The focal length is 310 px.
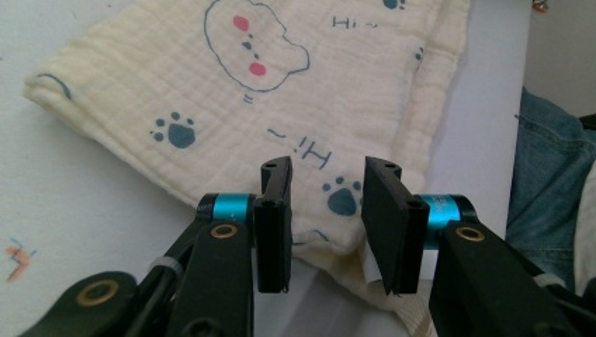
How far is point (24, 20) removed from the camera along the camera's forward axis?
143 millimetres

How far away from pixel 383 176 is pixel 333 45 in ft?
0.334

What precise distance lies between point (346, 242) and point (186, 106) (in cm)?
7.6

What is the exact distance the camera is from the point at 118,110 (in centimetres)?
10.0

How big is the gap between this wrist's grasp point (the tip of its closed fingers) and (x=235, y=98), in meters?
0.052

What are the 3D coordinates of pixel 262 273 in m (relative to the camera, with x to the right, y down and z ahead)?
(-0.009, 0.026, 0.075)

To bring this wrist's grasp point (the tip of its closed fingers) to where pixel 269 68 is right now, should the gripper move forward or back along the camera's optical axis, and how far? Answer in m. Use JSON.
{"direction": "forward", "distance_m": 0.028}

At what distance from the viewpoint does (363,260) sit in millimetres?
94

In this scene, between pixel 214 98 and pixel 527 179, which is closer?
pixel 214 98

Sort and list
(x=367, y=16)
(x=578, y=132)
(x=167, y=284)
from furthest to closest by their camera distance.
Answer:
(x=578, y=132) > (x=367, y=16) > (x=167, y=284)

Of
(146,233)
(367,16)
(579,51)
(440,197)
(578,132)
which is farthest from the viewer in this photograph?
(579,51)

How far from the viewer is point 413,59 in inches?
6.52

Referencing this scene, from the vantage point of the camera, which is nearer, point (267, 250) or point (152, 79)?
point (267, 250)

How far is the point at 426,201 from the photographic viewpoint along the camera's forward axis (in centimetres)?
8.0

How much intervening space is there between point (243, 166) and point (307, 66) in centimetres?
7.0

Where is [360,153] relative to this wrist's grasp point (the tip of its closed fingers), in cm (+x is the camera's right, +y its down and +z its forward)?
(1.5, -1.3, 0.6)

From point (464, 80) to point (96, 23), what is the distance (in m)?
0.199

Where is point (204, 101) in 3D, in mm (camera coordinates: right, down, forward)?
(-36, -26, 118)

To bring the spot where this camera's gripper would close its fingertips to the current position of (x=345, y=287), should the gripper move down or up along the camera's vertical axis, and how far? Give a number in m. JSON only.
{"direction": "down", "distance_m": 0.034}

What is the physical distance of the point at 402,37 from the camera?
173mm

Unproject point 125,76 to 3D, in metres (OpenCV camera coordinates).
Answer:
(-0.062, -0.033, 0.110)

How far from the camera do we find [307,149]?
0.116 metres

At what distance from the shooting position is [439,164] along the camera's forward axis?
14.1 centimetres

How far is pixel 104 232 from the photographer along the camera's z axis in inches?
3.99

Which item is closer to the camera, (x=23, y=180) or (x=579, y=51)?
(x=23, y=180)

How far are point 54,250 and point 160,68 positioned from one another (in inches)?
2.91

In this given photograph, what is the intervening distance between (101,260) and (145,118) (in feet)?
0.158
